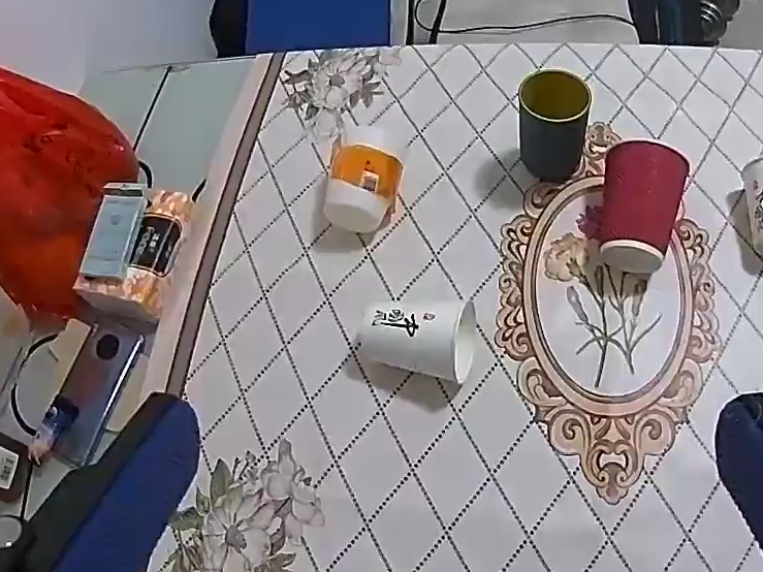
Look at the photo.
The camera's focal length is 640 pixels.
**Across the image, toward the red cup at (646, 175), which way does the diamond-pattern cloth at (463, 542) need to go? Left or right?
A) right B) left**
A)

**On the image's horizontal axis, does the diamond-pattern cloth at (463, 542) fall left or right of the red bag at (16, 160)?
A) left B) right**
B)

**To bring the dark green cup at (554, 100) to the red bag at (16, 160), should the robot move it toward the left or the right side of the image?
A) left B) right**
A)

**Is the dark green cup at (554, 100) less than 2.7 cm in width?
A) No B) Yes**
A)

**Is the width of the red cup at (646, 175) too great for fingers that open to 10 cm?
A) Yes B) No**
B)

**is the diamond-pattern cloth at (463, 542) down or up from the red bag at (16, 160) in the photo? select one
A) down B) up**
A)

